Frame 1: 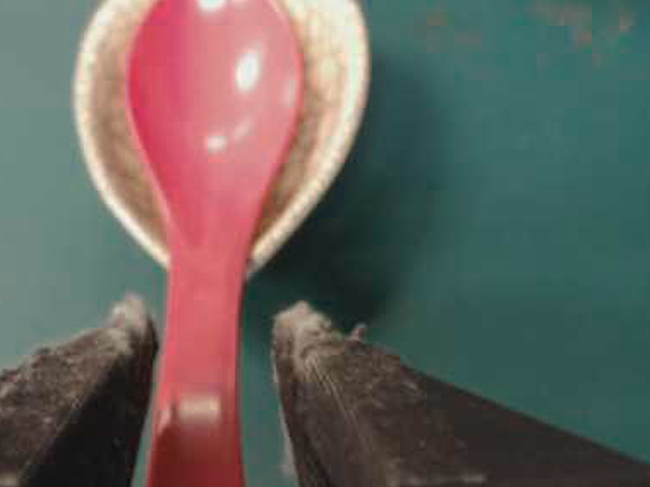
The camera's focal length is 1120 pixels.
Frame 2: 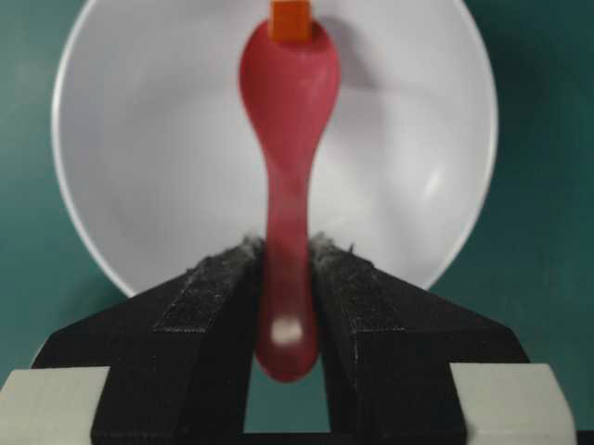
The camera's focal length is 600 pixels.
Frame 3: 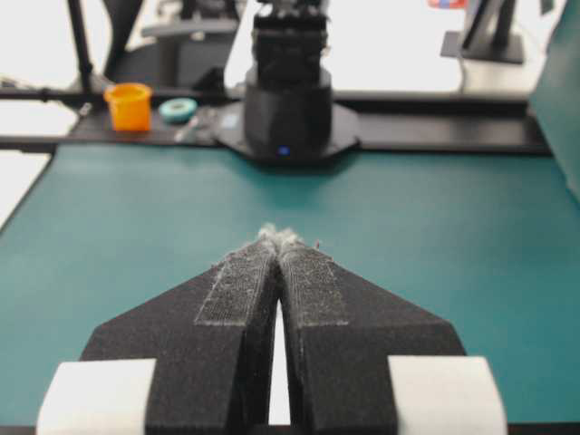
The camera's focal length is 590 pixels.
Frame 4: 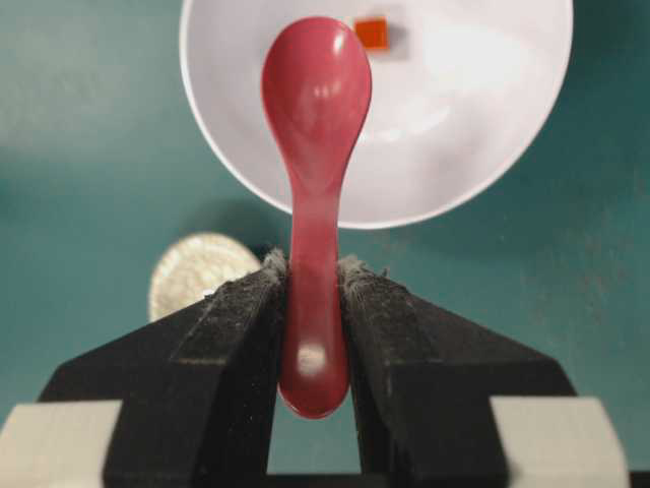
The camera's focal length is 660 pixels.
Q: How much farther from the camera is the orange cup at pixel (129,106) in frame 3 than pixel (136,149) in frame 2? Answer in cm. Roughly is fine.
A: 63 centimetres.
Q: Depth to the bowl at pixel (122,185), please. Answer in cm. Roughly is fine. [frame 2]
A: 23 centimetres.
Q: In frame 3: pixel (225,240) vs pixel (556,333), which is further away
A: Pixel (225,240).
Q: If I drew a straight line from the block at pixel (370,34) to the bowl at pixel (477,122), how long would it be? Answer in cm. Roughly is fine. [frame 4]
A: 6 centimetres.
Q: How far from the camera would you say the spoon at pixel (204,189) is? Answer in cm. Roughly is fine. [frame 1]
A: 22 centimetres.
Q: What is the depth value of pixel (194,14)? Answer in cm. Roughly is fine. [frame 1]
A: 25 centimetres.
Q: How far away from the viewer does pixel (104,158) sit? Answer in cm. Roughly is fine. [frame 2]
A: 23 centimetres.
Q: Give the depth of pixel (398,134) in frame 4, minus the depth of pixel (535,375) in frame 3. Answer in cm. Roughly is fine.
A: -18 centimetres.
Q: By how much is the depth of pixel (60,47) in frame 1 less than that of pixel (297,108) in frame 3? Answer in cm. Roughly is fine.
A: 50 centimetres.
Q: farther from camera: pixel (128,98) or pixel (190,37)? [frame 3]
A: Pixel (190,37).
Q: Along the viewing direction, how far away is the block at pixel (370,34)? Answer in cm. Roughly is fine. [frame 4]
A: 30 centimetres.
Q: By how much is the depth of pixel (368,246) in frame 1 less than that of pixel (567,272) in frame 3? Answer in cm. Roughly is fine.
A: 37 centimetres.
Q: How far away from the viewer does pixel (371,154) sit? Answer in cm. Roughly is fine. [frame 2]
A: 26 centimetres.
